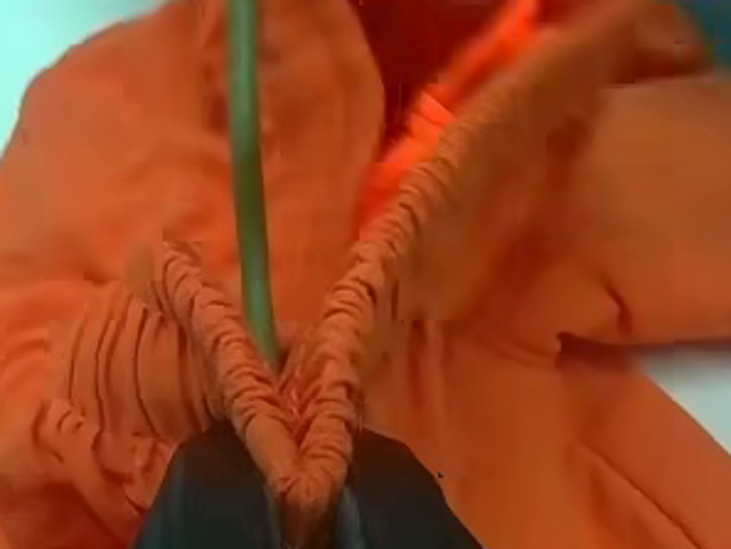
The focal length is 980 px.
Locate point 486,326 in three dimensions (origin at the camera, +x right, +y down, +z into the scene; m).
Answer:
(0.024, 0.011, 0.205)

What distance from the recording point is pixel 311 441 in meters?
0.08

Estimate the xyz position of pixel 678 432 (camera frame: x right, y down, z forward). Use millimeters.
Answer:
(58, 30, 193)

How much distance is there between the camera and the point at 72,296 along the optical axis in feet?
0.50

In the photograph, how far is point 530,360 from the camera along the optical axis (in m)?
0.20

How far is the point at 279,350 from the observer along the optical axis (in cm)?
10.2

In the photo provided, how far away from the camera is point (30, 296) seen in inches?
6.15

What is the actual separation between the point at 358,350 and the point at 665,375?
0.432 ft

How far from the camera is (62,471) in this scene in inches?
4.88

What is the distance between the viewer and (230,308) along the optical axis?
0.09 metres

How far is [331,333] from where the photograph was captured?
0.09m

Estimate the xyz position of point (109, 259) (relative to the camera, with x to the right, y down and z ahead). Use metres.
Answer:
(-0.044, -0.003, 0.163)

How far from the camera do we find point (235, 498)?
0.07 m
